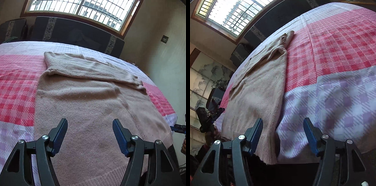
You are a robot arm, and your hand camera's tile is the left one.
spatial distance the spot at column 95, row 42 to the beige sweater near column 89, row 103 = 1.317 meters
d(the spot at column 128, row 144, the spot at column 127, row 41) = 1.976 meters
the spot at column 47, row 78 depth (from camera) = 0.201 meters
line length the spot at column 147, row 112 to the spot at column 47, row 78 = 0.343 meters
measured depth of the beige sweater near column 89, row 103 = 0.202 meters
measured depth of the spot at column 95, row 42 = 1.232 meters
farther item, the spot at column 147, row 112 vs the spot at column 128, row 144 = The spot at column 147, row 112
